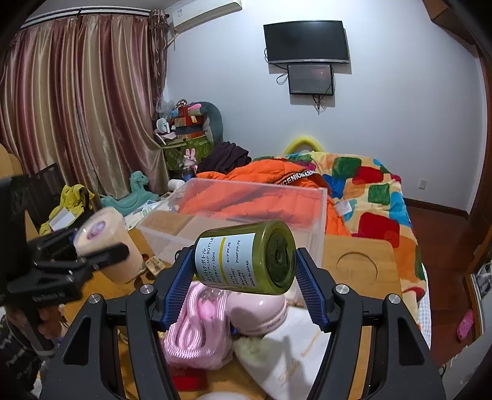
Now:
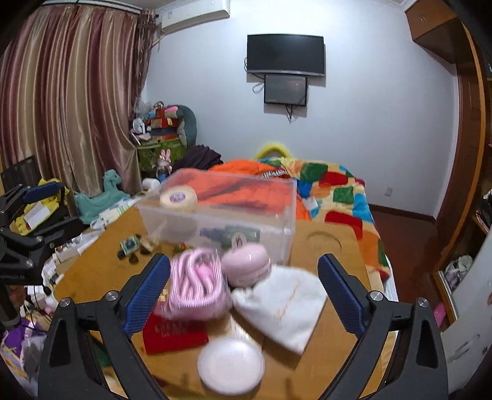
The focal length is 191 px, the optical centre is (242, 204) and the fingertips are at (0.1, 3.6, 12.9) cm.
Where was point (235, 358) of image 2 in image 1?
out of view
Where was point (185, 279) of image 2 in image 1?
[185, 319]
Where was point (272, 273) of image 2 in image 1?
[287, 321]
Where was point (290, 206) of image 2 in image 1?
[319, 218]
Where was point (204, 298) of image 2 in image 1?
[201, 348]
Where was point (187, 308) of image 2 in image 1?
[181, 358]
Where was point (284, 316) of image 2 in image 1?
[292, 376]
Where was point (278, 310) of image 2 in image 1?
[286, 368]
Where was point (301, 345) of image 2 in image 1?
out of view
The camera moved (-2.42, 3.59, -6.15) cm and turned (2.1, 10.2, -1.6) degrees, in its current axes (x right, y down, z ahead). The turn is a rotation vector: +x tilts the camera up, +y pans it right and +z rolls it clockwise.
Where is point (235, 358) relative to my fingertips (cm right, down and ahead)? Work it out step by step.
Same point in image 1: out of view, so can't triangulate
Estimated depth ≈ 13.4 cm
Right of the camera ≈ -0.6 cm
Down from the camera ≈ 14.3 cm
From the fingertips = (right, down, depth) − fingertips = (-0.6, 14.3, 13.4) − (0.1, 3.6, 12.9) = (-0.7, 10.7, 0.5) cm
Between the fingers? no
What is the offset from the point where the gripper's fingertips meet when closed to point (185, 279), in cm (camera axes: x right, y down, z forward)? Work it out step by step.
Same point in image 1: (185, 319)
Lens distortion: too large to triangulate
Estimated depth ≈ 21.7 cm
Right of the camera ≈ -7.1 cm
Down from the camera ≈ 9.3 cm
From the fingertips = (right, down, depth) − fingertips = (-7.1, 9.3, 21.7) − (0.1, 3.6, 12.9) = (-7.2, 5.7, 8.8) cm
Between the fingers? no
